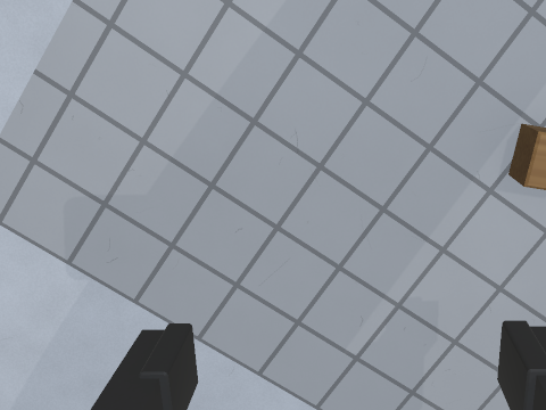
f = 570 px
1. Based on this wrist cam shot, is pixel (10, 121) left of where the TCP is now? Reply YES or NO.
YES
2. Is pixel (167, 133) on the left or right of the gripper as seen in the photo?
left
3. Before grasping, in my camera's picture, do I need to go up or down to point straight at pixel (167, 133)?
up
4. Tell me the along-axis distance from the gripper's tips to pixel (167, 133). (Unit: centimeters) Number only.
6.8
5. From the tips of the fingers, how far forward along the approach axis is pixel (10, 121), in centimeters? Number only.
6.7
